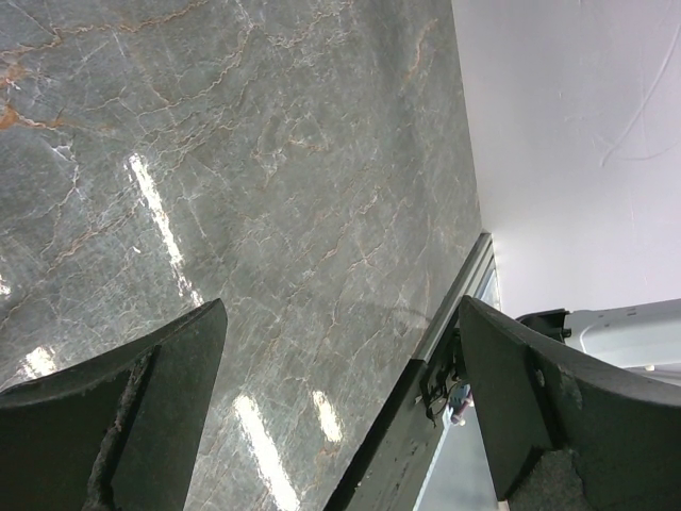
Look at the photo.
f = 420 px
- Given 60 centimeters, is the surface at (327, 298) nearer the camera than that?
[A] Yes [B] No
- A
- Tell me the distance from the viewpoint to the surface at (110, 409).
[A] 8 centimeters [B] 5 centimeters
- A
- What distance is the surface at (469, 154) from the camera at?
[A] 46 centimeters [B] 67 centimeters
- B
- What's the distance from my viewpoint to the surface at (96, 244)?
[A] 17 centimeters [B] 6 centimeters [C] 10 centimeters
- A
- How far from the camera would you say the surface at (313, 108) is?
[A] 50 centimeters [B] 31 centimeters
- B
